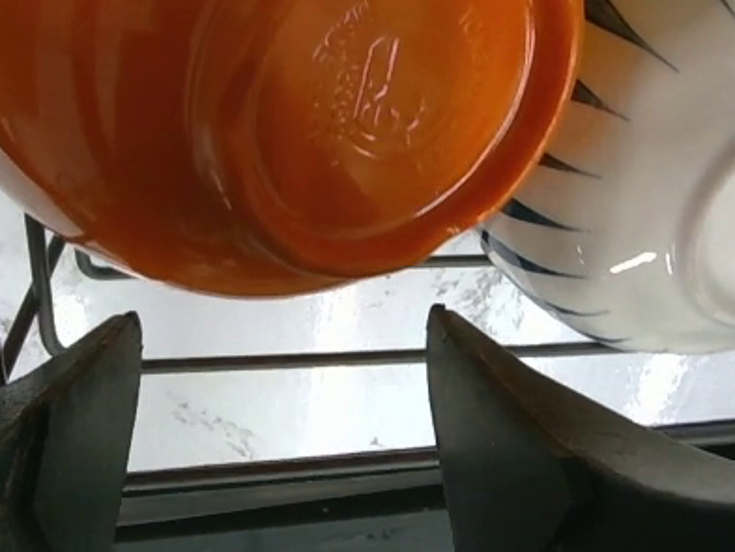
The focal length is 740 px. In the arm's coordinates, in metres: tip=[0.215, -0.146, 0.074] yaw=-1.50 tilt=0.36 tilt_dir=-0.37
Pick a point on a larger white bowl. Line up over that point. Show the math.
Larger white bowl: pixel (696, 216)
Where the gripper would land: (244, 179)
Error right in the image ≈ 0.081 m
Error up in the image ≈ 0.023 m, ignoring height (the point only appears below the landing spot because of the viewpoint)
Image right, in the arm's axes = (cos(yaw), sin(yaw)) = (cos(-1.50), sin(-1.50)) = (0.071, -0.997)
Image up, in the arm's axes = (-sin(yaw), cos(yaw)) = (0.997, 0.071)
Move = error right × image right + error up × image up = 0.081 × (0.071, -0.997) + 0.023 × (0.997, 0.071) = (0.029, -0.079) m
Goal = tip + move = (0.215, -0.146) + (0.029, -0.079) = (0.244, -0.225) m
Length of the move = √(0.029² + (-0.079)²) = 0.084 m
Lined up to begin with (within 0.02 m)? 0.084 ≥ 0.02, so no
